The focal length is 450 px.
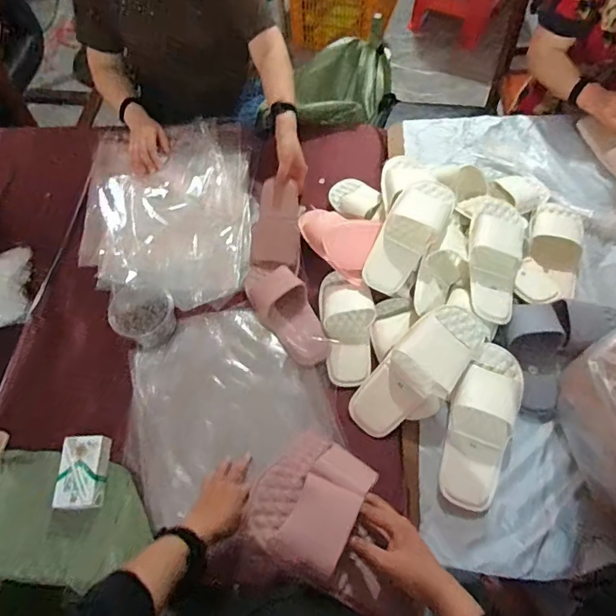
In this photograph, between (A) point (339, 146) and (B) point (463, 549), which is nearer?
(B) point (463, 549)

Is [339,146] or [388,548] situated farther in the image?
[339,146]

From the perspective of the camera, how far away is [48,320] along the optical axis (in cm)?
86.7

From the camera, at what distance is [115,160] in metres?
1.047

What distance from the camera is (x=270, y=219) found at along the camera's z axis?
91.3 centimetres

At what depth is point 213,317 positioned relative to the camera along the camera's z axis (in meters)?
0.856

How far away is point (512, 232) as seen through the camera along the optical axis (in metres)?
0.825

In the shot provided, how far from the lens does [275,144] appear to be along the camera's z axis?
949mm

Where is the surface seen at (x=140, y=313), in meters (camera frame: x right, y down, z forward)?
(-0.305, 0.010, 0.830)

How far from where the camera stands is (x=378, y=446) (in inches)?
29.86

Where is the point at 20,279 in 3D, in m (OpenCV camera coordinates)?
(-0.564, -0.056, 0.893)

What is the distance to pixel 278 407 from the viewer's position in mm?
784

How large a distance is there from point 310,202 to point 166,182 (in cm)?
32.4

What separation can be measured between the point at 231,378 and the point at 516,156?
783mm

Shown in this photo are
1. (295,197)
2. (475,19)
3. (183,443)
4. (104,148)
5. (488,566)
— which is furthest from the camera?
(475,19)

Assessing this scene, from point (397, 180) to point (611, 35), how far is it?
563 mm

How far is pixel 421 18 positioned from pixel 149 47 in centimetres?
158.1

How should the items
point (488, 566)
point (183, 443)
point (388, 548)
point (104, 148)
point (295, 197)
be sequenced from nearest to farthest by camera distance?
point (388, 548) < point (488, 566) < point (183, 443) < point (295, 197) < point (104, 148)

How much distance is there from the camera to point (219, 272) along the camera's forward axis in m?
0.915

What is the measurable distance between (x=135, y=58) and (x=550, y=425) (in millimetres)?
1173

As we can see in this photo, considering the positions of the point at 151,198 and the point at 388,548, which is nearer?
the point at 388,548

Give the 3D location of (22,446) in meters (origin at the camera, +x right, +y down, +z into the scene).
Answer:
(-0.484, 0.235, 0.771)

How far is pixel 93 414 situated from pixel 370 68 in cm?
106.6
